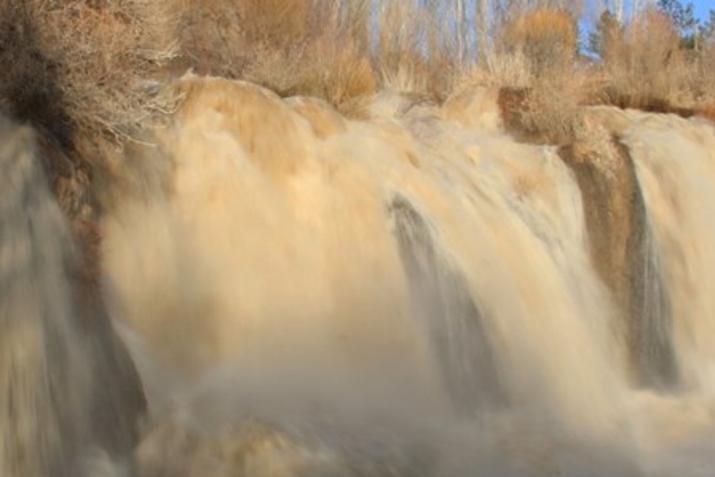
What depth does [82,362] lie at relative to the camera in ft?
32.2

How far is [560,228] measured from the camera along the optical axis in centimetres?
1721

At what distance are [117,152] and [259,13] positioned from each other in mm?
9810

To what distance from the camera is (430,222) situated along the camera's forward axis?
46.1ft

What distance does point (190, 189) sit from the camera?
12.8 metres

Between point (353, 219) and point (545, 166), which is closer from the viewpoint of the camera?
point (353, 219)

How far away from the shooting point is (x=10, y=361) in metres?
9.46

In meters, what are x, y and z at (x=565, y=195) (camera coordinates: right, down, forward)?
(2.69, -0.56, 17.60)

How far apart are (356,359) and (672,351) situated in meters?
6.35

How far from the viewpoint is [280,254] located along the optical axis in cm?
1295

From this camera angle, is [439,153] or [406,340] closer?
[406,340]

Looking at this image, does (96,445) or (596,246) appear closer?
(96,445)

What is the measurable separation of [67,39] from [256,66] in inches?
231

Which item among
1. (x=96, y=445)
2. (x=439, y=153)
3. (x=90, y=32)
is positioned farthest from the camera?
(x=439, y=153)

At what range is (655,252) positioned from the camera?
58.2 ft

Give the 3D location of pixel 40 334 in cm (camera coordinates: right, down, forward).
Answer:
(-232, 70, 967)

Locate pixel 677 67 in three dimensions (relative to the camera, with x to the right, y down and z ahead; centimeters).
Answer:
(567, -303, 2429)

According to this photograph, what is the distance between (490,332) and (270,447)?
14.6 feet

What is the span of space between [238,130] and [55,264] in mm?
3644

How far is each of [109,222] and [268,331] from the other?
1.77 m

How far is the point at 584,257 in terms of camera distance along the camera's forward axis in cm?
1726

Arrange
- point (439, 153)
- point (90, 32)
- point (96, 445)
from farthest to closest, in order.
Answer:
point (439, 153)
point (90, 32)
point (96, 445)

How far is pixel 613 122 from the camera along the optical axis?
20.0m
